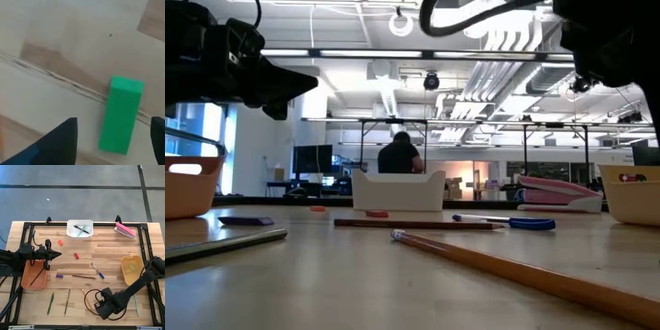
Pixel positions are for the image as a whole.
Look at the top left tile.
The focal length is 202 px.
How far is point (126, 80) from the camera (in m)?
0.125
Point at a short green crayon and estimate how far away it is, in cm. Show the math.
Position in the image: (119, 123)
Edge pixels: (113, 152), (128, 78)
Size in the image = √((128 - 113)² + (152 - 78)²) = 76 px
Actual size ≈ 5.1 cm
Distance from the camera = focal length · actual size / size in the image = 202 · 5.1 / 76 = 13.6 cm
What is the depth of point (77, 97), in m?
0.132
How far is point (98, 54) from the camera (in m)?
0.124
